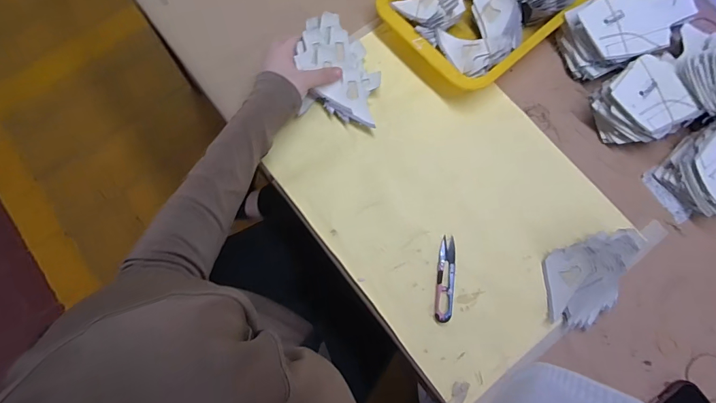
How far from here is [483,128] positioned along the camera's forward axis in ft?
1.67

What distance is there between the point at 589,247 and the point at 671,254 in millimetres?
124

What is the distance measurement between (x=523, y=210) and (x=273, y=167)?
31.7 cm

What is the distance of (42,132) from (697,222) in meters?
1.62

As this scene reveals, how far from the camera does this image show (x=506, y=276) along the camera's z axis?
464 millimetres

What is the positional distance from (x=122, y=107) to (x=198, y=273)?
1143 mm

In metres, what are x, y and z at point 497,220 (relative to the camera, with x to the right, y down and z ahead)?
(0.172, 0.024, 0.481)

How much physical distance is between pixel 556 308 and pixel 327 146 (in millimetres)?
335

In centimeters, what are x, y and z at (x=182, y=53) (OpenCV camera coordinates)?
(-24.4, -20.5, 54.1)

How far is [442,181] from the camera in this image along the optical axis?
0.50 m

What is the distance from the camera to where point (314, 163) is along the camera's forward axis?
49.5cm

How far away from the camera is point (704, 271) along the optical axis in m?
0.47

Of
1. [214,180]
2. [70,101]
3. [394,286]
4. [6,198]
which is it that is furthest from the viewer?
[70,101]

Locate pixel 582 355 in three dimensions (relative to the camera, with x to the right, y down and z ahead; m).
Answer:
(0.257, 0.175, 0.447)

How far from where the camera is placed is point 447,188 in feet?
1.62

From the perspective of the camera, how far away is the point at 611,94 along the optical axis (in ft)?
1.54

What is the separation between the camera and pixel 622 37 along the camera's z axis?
1.649ft

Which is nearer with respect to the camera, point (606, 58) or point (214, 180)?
point (214, 180)

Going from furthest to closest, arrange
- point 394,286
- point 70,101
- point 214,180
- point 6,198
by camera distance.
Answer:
point 70,101, point 6,198, point 394,286, point 214,180

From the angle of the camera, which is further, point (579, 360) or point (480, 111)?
point (480, 111)

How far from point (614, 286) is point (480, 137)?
231 millimetres

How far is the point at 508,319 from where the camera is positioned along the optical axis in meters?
0.45
